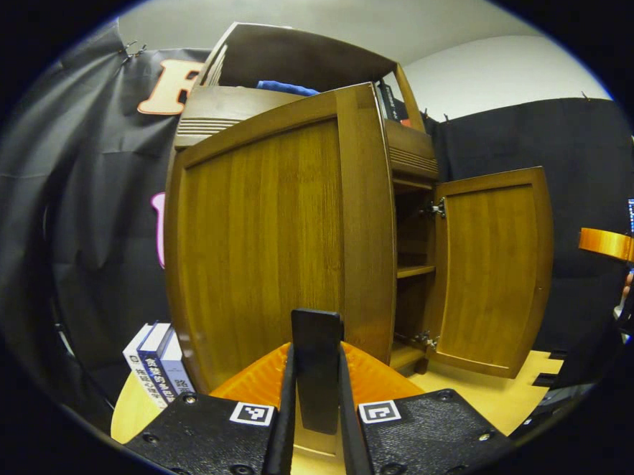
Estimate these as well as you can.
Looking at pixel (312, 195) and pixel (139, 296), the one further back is pixel (139, 296).
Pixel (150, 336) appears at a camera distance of 0.286 metres.
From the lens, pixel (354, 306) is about 0.148 metres away.
